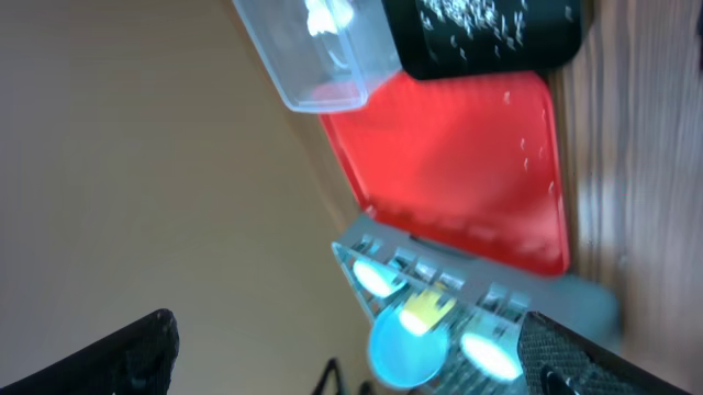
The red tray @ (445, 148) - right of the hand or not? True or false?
true
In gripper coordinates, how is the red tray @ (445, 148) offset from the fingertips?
right 13.1 centimeters, down 7.3 centimeters, forward 40.2 centimeters
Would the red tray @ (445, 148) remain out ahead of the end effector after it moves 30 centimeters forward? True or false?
true
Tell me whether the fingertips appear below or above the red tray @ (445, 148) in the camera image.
below
